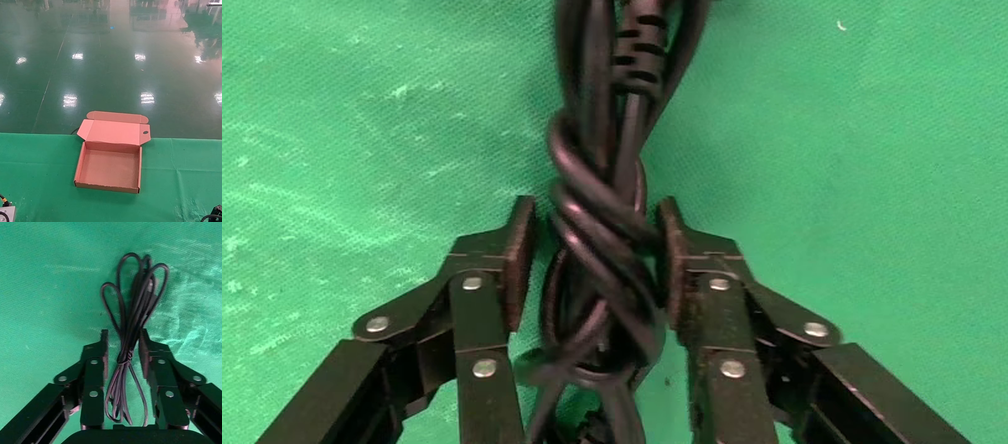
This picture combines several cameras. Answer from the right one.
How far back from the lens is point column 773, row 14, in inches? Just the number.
6

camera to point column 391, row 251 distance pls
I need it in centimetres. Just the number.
16

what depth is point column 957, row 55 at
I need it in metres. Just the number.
0.18

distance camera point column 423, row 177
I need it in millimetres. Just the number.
158

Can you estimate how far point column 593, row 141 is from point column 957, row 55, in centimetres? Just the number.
12

